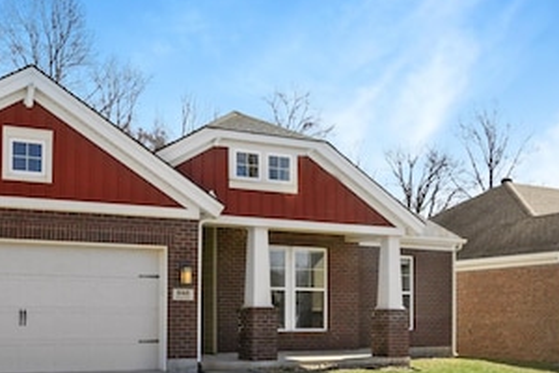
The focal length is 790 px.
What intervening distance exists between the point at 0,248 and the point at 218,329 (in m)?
5.68

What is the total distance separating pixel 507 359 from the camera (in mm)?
22202

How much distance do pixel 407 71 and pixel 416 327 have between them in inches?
249

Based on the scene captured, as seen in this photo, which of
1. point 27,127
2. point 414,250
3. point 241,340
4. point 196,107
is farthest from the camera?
point 196,107

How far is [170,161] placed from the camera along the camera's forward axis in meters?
15.5

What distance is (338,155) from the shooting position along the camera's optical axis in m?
17.0

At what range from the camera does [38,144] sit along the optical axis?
12847 mm

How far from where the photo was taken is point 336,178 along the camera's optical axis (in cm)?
1719

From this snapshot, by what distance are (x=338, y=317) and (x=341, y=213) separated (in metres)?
2.91

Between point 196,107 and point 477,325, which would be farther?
point 196,107

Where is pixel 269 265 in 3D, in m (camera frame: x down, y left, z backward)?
(1.68, 0.23, -16.85)

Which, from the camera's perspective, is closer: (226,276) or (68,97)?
(68,97)

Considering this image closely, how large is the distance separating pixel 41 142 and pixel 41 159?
29cm

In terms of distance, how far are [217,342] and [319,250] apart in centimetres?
340

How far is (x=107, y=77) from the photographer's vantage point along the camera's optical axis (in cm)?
3266

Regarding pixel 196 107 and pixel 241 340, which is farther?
pixel 196 107

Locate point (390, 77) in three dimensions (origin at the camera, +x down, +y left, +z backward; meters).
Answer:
(-2.64, -2.64, -20.13)

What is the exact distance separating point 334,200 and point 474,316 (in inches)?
342

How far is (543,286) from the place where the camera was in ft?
71.6

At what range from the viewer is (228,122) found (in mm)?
17139

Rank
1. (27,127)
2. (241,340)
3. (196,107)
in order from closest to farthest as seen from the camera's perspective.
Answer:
(27,127)
(241,340)
(196,107)

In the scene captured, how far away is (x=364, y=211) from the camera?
57.2 ft

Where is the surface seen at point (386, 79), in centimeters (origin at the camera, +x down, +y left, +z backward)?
(-264, -259, -2040)
